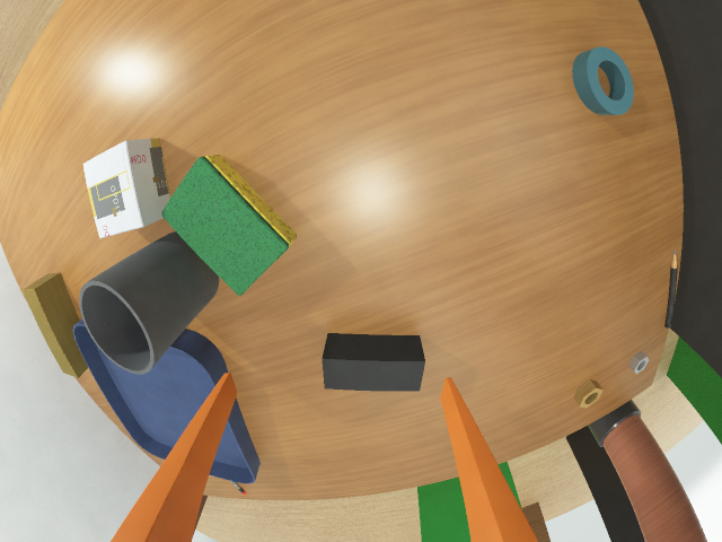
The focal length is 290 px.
1. Along the viewing direction, how far away is the block at <372, 363>, in cm? Number only.
21
2. What's the depth to point <622, 153>, in cm? Number only.
17
3. Estimate, in the real 3D scene, the distance from the pen at <671, 291> to the mug at <153, 297>. Give it in cm. Number only.
49
4. depth of the tray at <173, 400>
Give it in cm. Number only.
30
5. Taking depth into account, what's the distance between the nut at <586, 391> and the box at <128, 186>, in cm? Number only.
48
